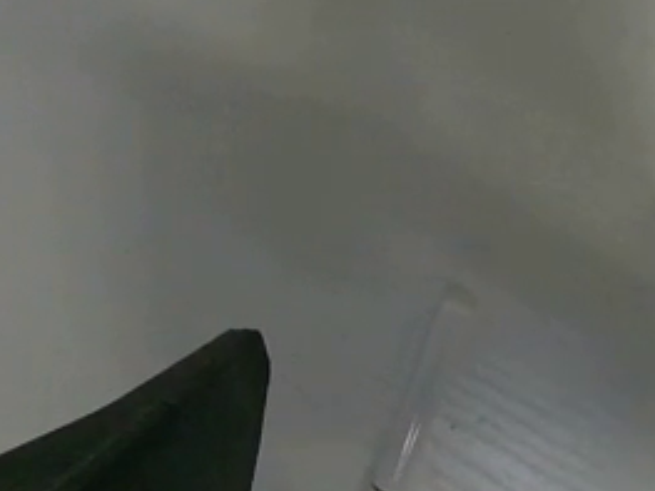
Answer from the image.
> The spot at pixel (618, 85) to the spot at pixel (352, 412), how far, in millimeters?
82
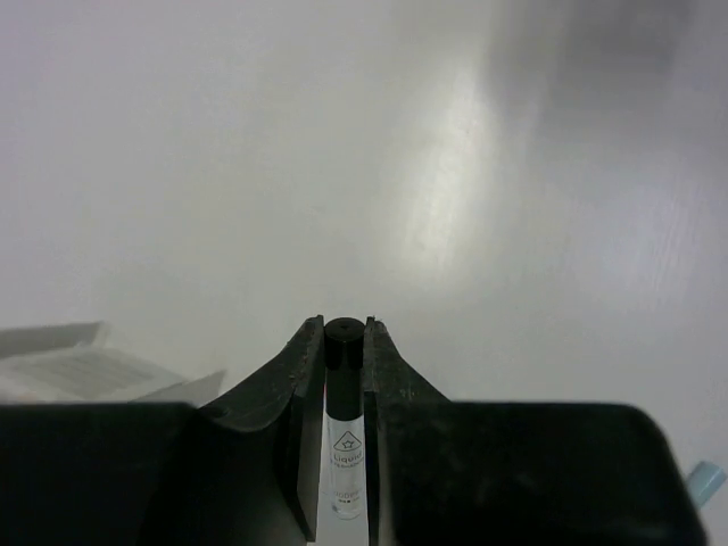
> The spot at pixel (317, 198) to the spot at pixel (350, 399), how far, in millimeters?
197
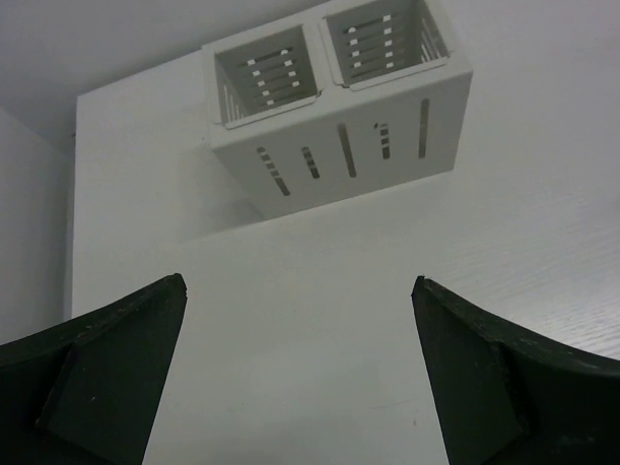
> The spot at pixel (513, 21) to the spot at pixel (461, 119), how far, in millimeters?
210
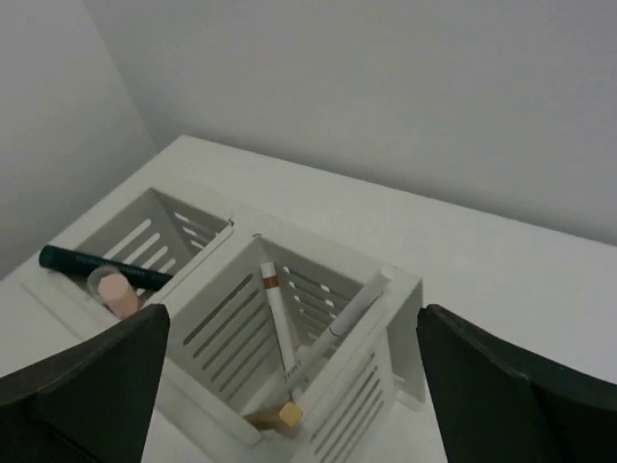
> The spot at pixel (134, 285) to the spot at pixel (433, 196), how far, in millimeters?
275
